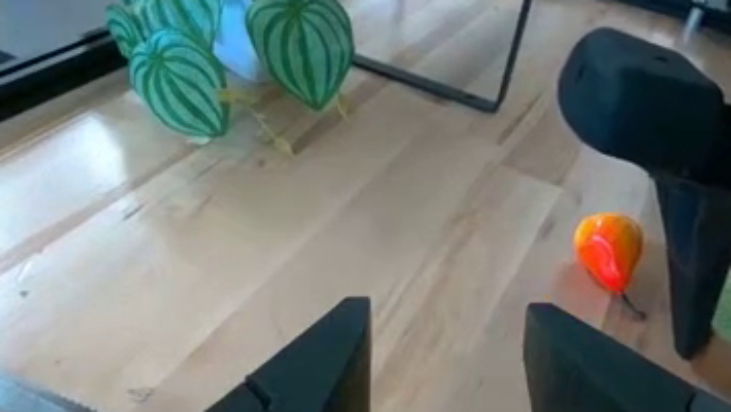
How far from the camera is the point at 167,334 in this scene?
25.8cm

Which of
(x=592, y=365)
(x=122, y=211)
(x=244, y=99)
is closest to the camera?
(x=592, y=365)

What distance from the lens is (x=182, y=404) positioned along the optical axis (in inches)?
9.18

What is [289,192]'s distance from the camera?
0.341 m

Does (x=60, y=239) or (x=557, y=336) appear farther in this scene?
(x=60, y=239)

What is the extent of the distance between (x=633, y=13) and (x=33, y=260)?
0.579 metres

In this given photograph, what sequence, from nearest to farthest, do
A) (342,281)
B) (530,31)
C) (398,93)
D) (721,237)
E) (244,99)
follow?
1. (721,237)
2. (342,281)
3. (244,99)
4. (398,93)
5. (530,31)

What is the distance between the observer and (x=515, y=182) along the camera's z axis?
374 millimetres

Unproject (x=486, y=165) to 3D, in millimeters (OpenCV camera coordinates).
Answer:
(71, -23, 385)

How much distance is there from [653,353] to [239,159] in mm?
224

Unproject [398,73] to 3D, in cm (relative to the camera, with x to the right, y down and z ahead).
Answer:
(2.3, -9.1, 46.4)

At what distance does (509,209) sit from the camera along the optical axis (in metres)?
0.352

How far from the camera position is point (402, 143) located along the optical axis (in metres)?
0.394

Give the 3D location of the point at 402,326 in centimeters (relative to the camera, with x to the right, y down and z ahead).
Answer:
(1.6, 5.0, 27.5)

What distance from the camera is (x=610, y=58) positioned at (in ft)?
0.711

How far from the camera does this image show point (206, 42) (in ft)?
1.106

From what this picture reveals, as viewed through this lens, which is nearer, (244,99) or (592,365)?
(592,365)

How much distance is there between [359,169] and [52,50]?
19.7cm

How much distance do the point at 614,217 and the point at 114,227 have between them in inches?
9.05

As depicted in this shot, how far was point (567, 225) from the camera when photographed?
13.64 inches

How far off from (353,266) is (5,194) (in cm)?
16.5

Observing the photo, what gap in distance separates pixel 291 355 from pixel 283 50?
0.261 m

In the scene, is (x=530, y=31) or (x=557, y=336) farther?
(x=530, y=31)
